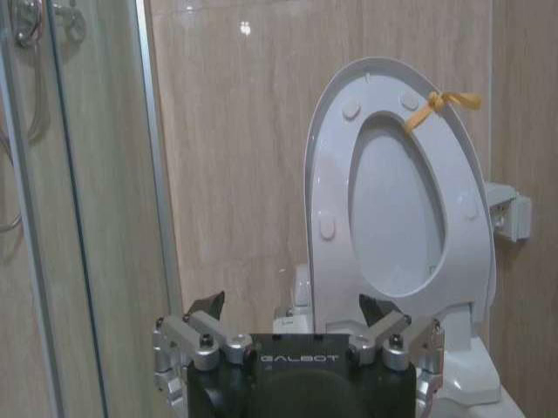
Prompt: depth from camera for the lid located at [324, 149]
Response: about 599 mm

Prompt: Judging from the image, how far is the spot at [521, 394] from the lid located at [324, 149]?
Response: about 895 mm

Prompt: More than 2000 mm between the camera and the spot at [521, 394]? (yes/no)
Response: no

Prompt: Checking: how far is the spot at [299, 28] from my camera right now?
Response: about 866 mm

Prompt: From this vantage point, how far off is the spot at [57, 376]?
Response: about 504 mm

Prompt: Report the depth value at the spot at [461, 367].
Response: about 589 mm

Prompt: As seen in the photo, which lies farther from the camera: the spot at [513, 199] or the spot at [332, 95]?
Response: the spot at [513, 199]

